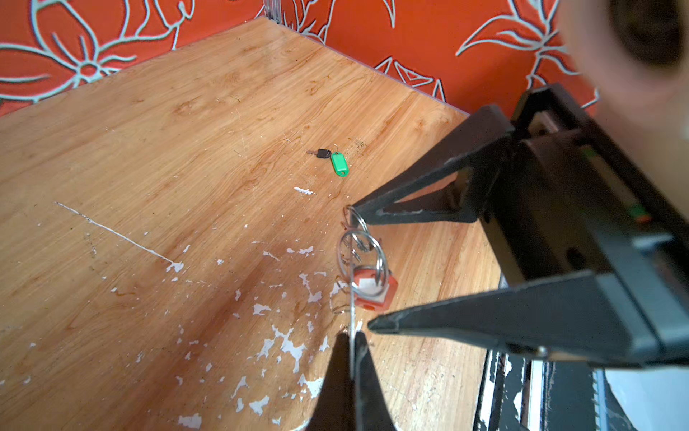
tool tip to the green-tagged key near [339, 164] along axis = 0.32 m.
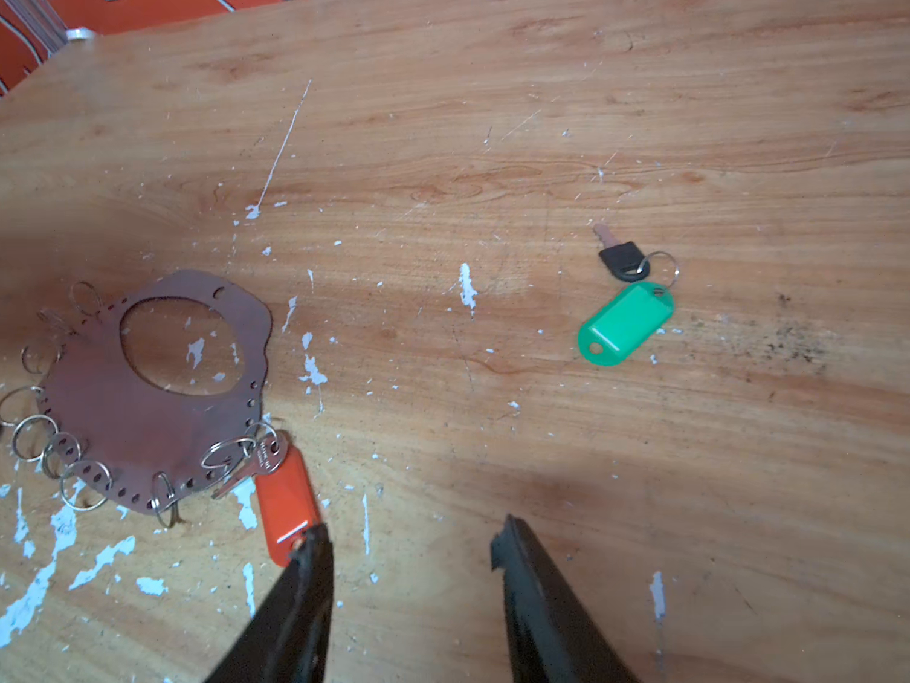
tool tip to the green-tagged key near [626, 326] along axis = 0.10 m.
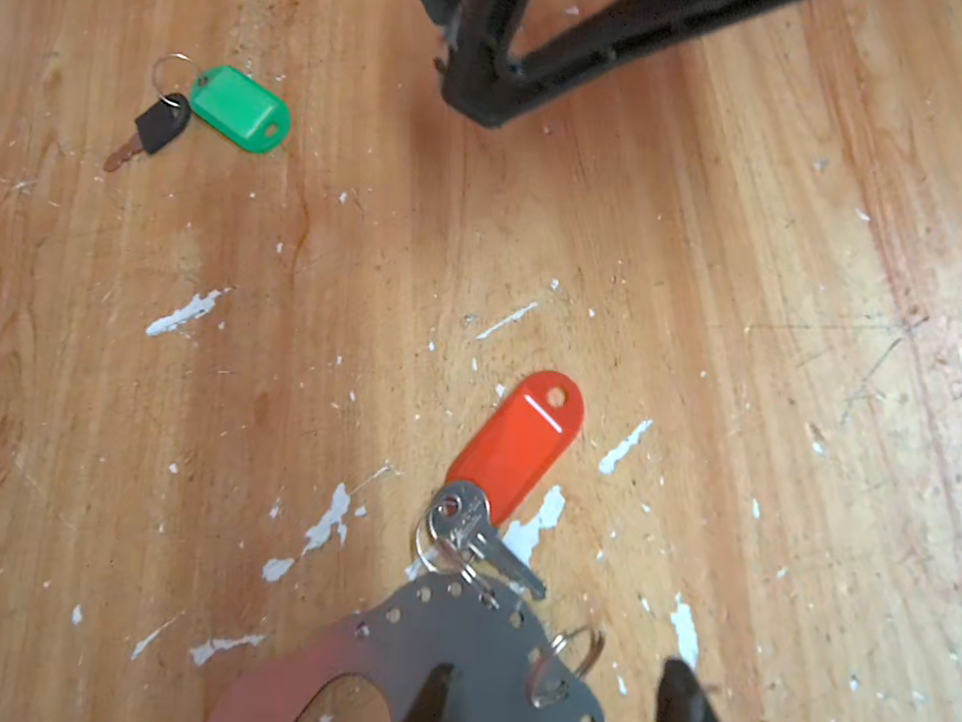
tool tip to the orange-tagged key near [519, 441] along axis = 0.09 m.
